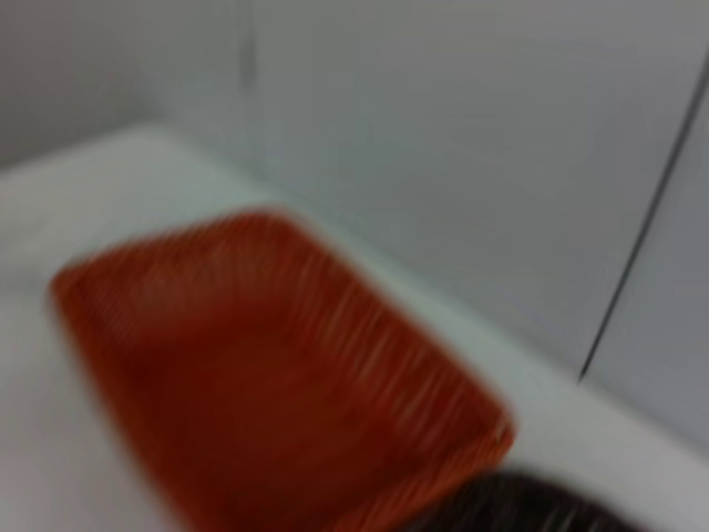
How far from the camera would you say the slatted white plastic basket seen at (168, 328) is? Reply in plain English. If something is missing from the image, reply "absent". absent
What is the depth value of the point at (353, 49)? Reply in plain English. 22.9 inches from the camera.
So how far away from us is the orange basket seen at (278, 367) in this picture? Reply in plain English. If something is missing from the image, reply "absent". 21.4 inches from the camera.
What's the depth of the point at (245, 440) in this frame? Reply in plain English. Close to 19.3 inches.
